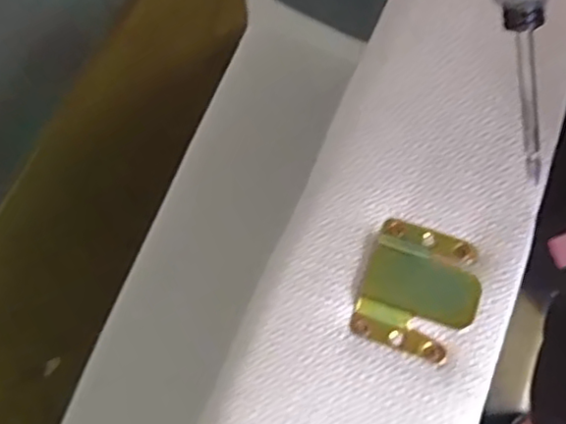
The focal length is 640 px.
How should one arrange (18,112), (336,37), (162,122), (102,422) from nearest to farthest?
(102,422) → (336,37) → (162,122) → (18,112)

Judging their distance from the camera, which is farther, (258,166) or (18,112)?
(18,112)

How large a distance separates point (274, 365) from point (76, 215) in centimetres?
118.2

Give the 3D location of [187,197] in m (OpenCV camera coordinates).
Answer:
(-0.200, -0.030, 1.340)

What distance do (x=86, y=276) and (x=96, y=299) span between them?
5.7 cm

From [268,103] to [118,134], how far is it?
383mm

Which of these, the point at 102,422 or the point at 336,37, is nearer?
the point at 102,422

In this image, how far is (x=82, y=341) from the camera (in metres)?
1.405

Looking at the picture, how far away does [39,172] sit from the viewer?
4.665 ft

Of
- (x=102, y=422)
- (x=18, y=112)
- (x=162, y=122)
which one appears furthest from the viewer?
(x=18, y=112)

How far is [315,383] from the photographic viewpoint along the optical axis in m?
0.364

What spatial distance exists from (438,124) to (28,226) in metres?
1.194

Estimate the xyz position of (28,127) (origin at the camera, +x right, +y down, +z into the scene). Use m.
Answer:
(-0.867, -0.289, 2.178)

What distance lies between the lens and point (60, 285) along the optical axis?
141.4cm

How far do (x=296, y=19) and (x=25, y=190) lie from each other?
2.280 feet

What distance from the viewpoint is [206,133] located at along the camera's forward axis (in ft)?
4.463

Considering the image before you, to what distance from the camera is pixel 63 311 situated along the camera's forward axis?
1.402 meters

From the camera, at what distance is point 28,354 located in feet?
4.446

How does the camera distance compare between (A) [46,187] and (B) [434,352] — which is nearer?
(B) [434,352]

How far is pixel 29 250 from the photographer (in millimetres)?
1399

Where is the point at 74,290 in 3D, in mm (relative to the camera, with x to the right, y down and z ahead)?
(-463, 173, 1422)

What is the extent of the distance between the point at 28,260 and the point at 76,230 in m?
0.120

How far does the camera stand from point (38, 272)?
1.402 metres
